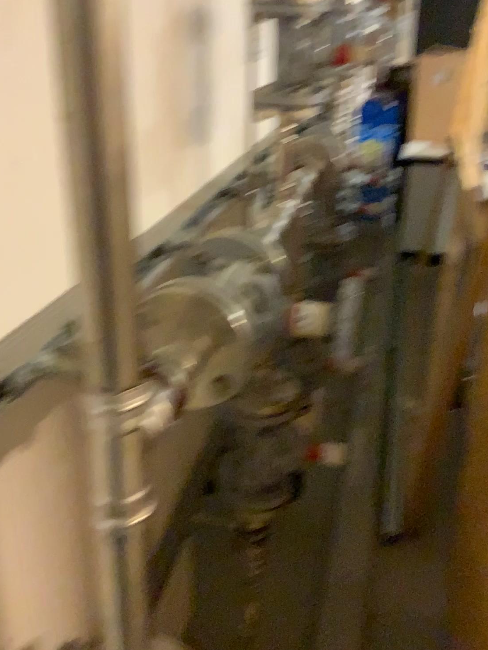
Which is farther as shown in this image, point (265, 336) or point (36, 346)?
point (265, 336)

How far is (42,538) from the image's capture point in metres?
1.00

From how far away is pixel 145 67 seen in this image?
1216 mm

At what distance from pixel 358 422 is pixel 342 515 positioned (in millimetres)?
528

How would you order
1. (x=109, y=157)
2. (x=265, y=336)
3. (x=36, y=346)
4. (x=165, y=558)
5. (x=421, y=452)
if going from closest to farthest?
(x=109, y=157) → (x=36, y=346) → (x=265, y=336) → (x=165, y=558) → (x=421, y=452)

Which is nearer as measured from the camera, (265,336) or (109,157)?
(109,157)

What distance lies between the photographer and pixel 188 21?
1489 mm

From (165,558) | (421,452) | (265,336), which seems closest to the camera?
(265,336)

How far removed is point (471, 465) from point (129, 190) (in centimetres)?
95

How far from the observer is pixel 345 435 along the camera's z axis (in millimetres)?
2734

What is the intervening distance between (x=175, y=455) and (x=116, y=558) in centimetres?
26

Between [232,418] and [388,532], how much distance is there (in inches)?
48.8

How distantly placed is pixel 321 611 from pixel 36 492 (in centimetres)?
131

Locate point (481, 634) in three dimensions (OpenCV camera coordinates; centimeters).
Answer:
(43, 57, 130)

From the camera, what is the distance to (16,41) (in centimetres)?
79

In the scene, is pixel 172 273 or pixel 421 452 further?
pixel 421 452

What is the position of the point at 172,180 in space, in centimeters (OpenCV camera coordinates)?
(-14, -29, 142)

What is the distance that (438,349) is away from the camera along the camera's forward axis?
2.11 meters

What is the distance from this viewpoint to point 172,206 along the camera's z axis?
143 cm

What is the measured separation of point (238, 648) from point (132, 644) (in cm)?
110

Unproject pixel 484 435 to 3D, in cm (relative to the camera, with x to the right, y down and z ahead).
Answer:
(47, 22, 138)

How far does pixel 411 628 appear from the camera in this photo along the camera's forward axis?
2.06 m

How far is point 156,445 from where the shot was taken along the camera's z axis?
1.43 m
